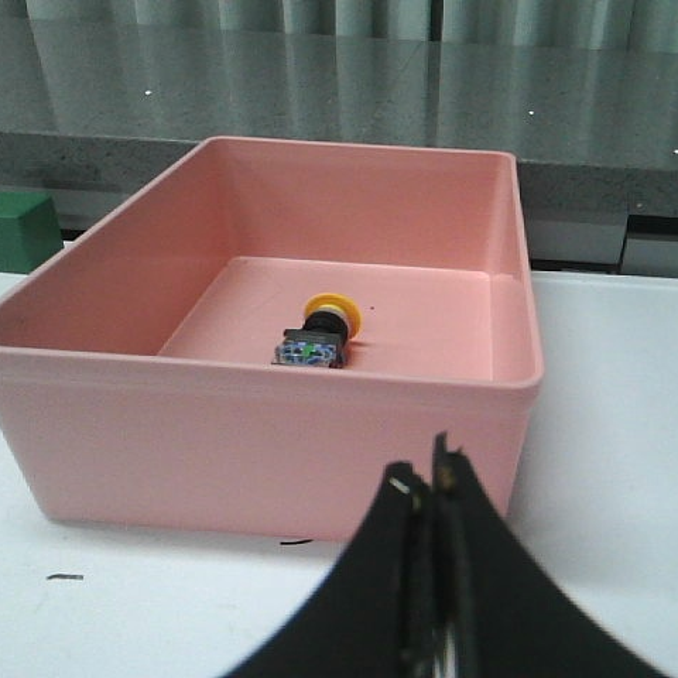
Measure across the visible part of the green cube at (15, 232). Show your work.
Physical size: about 6.5 cm
Endpoints: (15, 192), (15, 271)
Size in pixels = 271 - 192 = 79 px
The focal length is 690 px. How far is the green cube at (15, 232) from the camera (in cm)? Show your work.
Distance from the camera = focal length * physical size / size in pixels = 690 * 6.5 / 79 = 56.8 cm
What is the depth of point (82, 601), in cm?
29.5
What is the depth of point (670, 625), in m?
0.29
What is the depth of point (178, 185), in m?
0.48
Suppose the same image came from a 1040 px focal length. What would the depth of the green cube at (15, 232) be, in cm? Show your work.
Distance from the camera = focal length * physical size / size in pixels = 1040 * 6.5 / 79 = 85.6 cm
